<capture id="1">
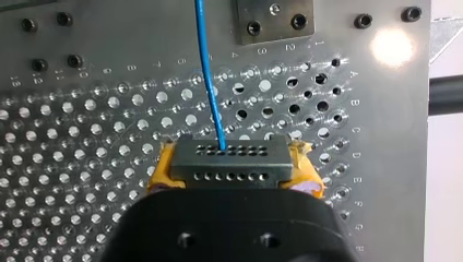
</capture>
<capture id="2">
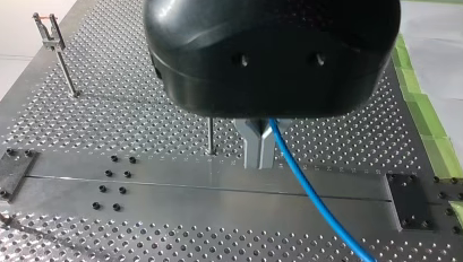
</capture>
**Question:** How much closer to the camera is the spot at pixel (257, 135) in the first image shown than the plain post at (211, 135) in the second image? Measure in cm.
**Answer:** 30.6 cm

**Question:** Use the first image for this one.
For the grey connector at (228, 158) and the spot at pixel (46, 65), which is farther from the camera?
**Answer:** The spot at pixel (46, 65)

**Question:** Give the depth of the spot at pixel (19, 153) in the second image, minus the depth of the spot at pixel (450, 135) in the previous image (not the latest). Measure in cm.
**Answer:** 29.1 cm

